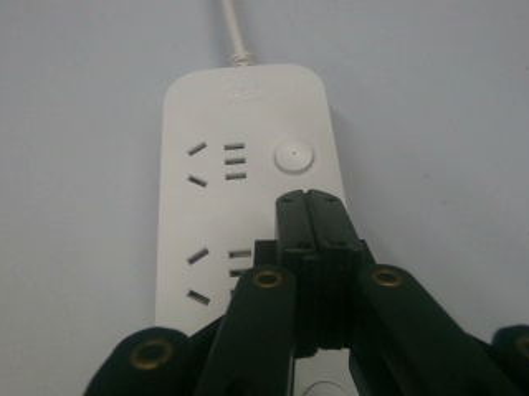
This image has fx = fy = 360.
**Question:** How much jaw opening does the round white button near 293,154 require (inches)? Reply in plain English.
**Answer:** The round white button near 293,154 is roughly 0.5 in across.

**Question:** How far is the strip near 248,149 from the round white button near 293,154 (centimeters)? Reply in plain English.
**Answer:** The direct distance between the strip near 248,149 and the round white button near 293,154 works out to 1.7 cm.

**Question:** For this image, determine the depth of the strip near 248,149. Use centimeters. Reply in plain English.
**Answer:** Along the camera's viewing axis, the strip near 248,149 is 13.5 cm out.

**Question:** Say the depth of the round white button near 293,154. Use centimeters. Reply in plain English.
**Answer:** Measured from the camera, the round white button near 293,154 is 13.3 cm away.

